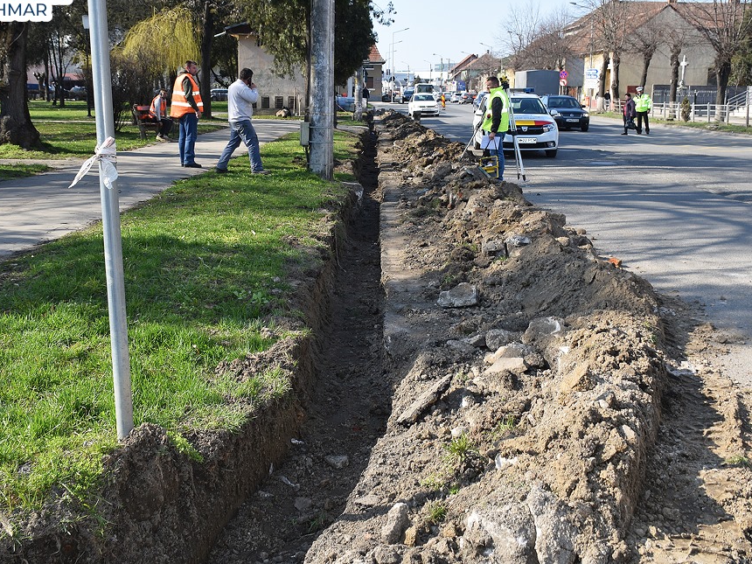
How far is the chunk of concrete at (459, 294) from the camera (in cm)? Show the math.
Opposite edges: (437, 299), (477, 295)
True span: about 34.4 cm
Span in the image = sqrt((477 - 437)^2 + (299 - 295)^2) = 40 px
Focal length: about 780 px
Depth = focal length * true span / span in the image = 780 * 34.4 / 40 = 670.8 cm
